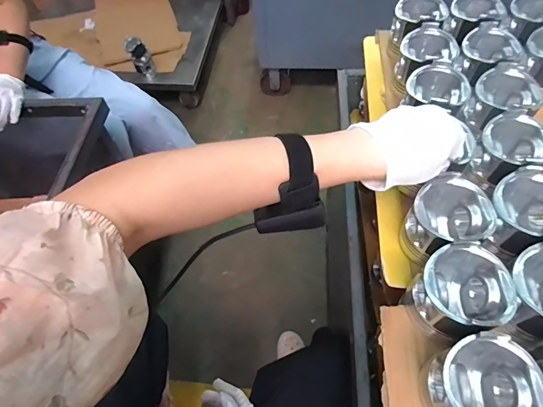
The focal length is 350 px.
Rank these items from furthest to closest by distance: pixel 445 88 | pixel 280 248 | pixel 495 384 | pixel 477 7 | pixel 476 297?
pixel 280 248 > pixel 477 7 > pixel 445 88 > pixel 476 297 > pixel 495 384

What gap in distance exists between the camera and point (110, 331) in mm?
204

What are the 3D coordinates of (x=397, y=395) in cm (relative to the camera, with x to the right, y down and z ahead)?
(12.8, 19.7, 35.0)

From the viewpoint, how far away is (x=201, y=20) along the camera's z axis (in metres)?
1.783

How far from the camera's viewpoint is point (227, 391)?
1.880ft

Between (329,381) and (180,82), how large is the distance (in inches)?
54.68

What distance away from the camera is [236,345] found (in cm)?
111.3

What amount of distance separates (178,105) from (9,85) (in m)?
0.945

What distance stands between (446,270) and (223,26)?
6.560 feet

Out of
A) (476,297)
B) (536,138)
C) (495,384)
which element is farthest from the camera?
(536,138)

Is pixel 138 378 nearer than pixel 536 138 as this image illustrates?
No

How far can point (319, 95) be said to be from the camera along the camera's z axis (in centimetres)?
167.0

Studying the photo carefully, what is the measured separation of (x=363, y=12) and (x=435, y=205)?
1186mm

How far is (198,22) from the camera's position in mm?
1784

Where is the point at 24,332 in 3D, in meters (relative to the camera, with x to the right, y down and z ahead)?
(-0.130, 0.068, 0.180)

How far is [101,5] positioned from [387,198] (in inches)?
81.67

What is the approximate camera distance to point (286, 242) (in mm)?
1241

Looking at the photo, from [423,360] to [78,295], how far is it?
0.343 metres

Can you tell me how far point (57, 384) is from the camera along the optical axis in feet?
0.615

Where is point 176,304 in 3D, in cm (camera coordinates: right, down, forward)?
(-32.1, 34.3, 115.7)

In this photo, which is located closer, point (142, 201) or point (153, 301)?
point (142, 201)

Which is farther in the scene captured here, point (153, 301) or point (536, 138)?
point (153, 301)

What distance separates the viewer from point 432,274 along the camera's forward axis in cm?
34.4
